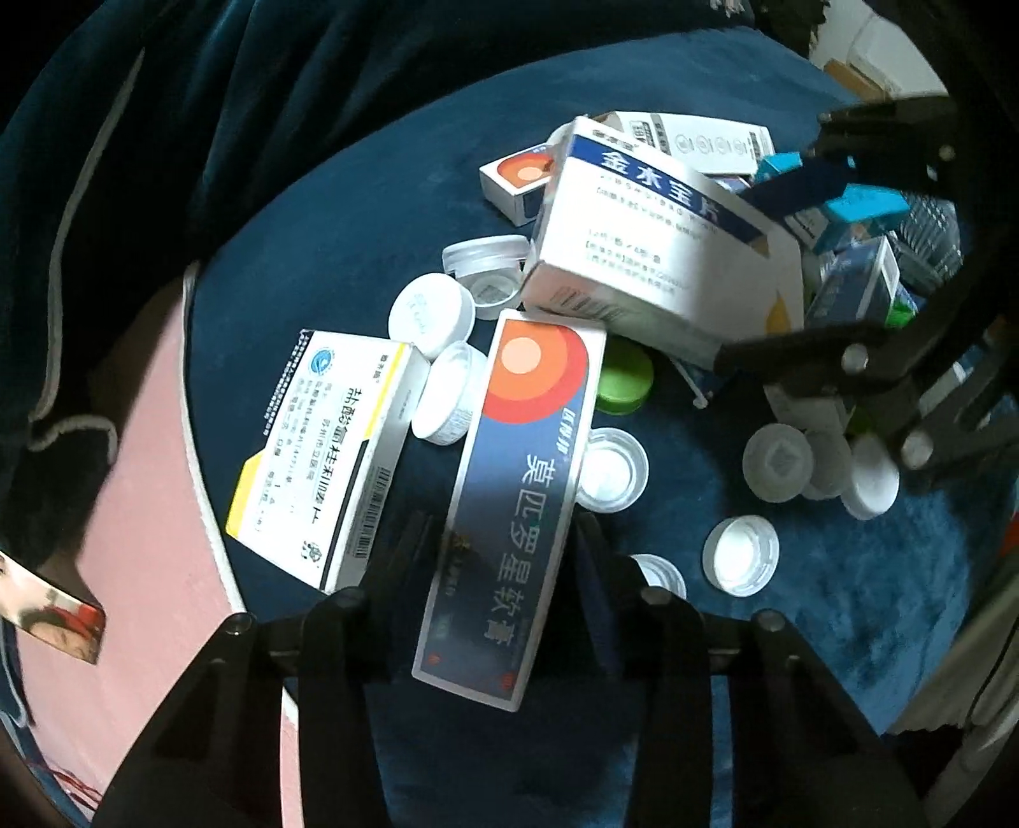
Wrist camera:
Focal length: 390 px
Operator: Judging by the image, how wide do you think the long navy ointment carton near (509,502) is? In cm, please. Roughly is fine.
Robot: approximately 4 centimetres
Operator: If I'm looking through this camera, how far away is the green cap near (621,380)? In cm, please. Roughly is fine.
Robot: approximately 14 centimetres
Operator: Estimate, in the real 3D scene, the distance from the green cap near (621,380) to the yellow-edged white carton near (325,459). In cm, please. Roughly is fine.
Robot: approximately 11 centimetres
